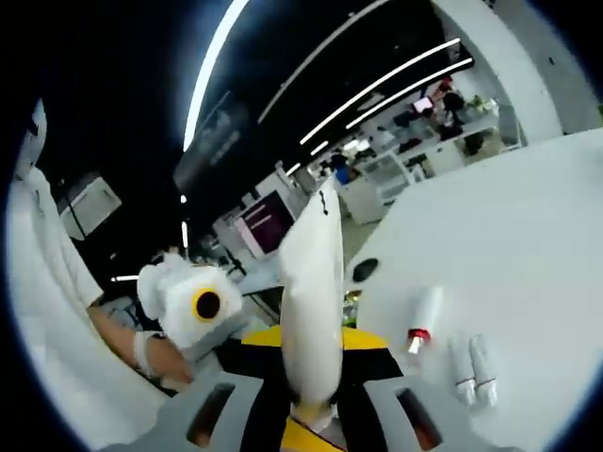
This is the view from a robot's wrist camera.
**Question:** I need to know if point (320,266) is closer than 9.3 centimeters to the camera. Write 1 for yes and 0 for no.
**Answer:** 1

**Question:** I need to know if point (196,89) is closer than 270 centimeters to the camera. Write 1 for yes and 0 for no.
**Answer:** 1

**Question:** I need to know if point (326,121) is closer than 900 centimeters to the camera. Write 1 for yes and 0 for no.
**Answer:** 1

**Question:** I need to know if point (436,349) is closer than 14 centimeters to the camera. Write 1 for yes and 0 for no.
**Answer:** 0

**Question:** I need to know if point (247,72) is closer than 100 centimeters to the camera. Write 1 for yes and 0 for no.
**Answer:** 0

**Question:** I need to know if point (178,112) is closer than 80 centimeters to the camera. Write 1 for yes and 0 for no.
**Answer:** 0

